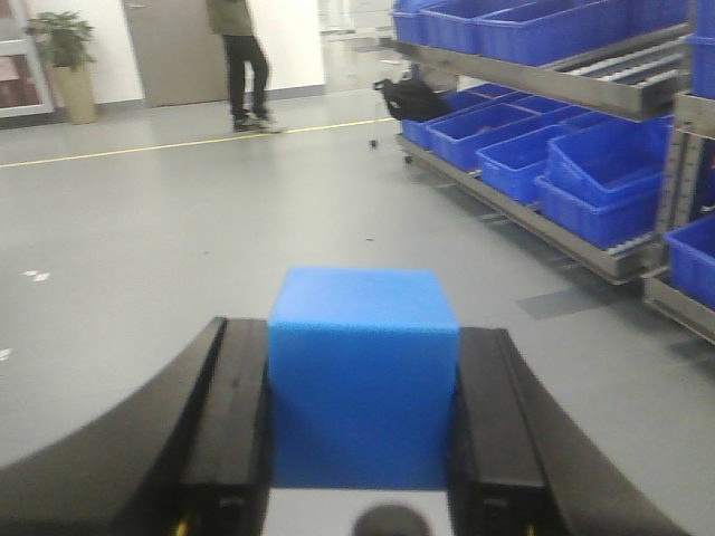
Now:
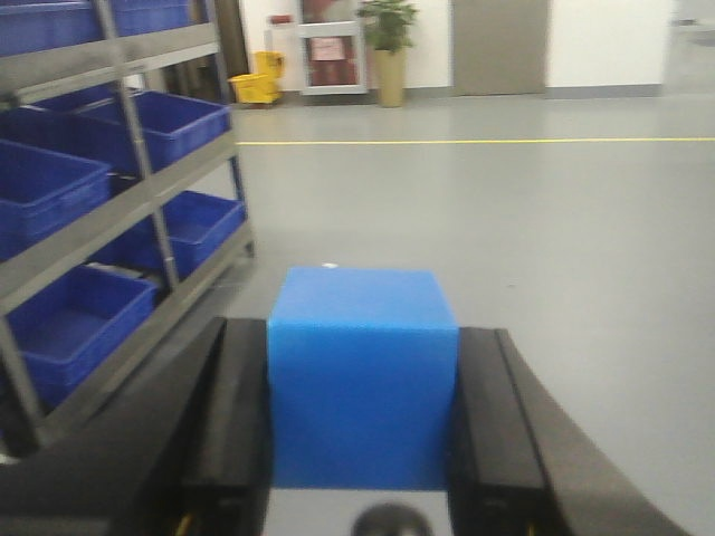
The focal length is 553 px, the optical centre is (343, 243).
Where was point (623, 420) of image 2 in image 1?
hidden
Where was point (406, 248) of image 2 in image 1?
[261, 241]
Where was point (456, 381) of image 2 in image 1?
on the gripper
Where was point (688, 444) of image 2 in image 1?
hidden
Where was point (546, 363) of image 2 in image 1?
hidden
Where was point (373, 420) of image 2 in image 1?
moved
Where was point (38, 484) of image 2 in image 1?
on the gripper
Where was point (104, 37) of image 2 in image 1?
out of view
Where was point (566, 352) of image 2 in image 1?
hidden
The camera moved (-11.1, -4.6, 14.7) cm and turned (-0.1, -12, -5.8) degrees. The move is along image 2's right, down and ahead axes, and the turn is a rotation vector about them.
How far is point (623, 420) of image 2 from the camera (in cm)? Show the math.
Match in image 1: hidden, so can't triangulate
Estimated depth ≈ 142.2 cm
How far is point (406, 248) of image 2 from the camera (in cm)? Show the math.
Match in image 1: (261, 241)
Lens distortion: small
With the camera's turn undone = (261, 241) rotated by (0.1, 12, 5.8) degrees = (378, 238)
Shift in x = 378 − 406 = -28 px
Pixels from centre = 378 − 343 = 35 px
Depth = (focal length × move right − pixels from centre × move ahead) ÷ shift = (553 × (-11.1) − 35 × 14.7) ÷ (-28) = (-6138.3 − 514.5) ÷ (-28) = -6652.8 ÷ (-28) = 237.6 cm
